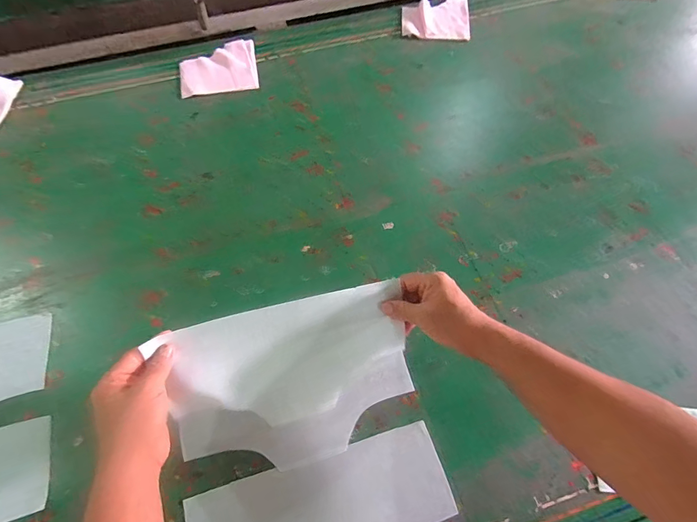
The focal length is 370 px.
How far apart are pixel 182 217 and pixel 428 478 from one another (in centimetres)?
57.4

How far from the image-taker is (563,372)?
0.38m

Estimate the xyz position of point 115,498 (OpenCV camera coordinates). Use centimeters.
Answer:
(-21.7, 22.2, 32.5)

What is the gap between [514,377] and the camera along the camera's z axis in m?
0.41

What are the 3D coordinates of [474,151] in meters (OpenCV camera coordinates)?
(0.245, -0.211, 0.748)

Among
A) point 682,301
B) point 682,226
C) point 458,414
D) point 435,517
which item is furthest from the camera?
point 682,226

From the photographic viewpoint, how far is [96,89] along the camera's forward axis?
0.85m

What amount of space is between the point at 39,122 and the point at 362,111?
26.77 inches

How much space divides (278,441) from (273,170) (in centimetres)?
47.9

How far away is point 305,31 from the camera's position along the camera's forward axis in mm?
966

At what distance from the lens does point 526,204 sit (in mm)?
695

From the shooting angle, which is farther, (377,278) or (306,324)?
(377,278)

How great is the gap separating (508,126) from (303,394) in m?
0.66

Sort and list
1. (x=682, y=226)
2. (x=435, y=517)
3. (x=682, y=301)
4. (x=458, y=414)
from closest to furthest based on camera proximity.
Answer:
1. (x=435, y=517)
2. (x=458, y=414)
3. (x=682, y=301)
4. (x=682, y=226)

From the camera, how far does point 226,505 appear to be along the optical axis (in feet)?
1.48

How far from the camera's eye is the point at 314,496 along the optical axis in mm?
461

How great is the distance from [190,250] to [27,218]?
318mm

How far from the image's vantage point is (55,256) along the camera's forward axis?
0.63m

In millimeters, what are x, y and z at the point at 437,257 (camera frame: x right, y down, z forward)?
(151, -4, 640)

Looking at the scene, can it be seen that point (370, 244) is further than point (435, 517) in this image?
Yes

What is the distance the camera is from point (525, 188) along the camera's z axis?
714 mm

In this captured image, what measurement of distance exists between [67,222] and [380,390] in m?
0.62
